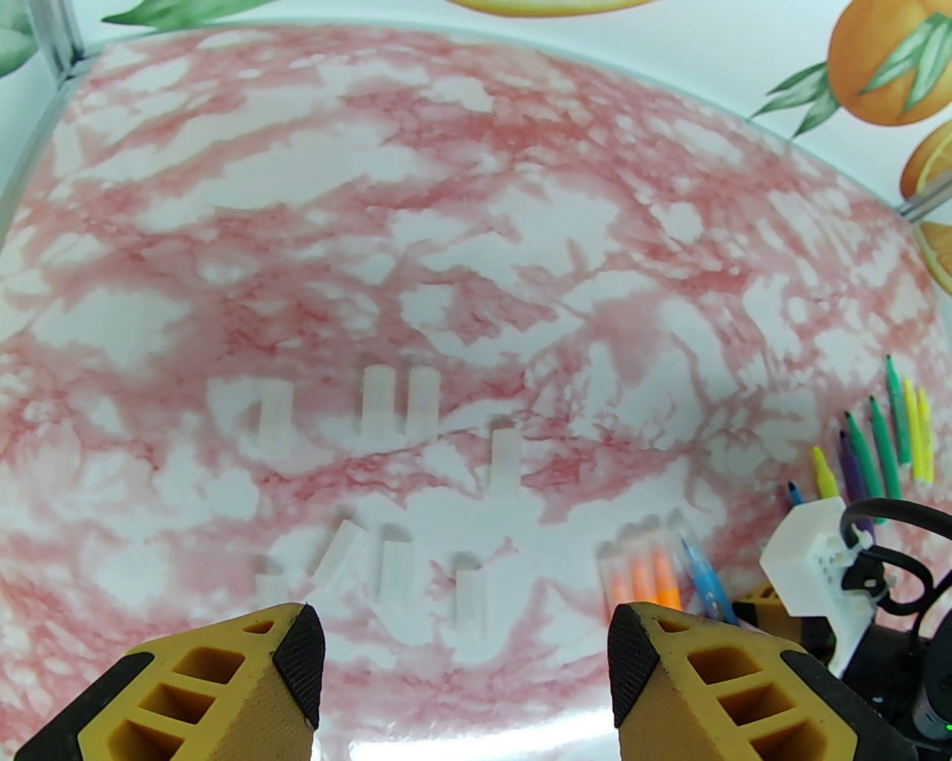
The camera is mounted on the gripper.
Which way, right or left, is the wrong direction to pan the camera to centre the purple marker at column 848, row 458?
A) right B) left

B

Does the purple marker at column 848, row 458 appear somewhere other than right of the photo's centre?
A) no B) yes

A

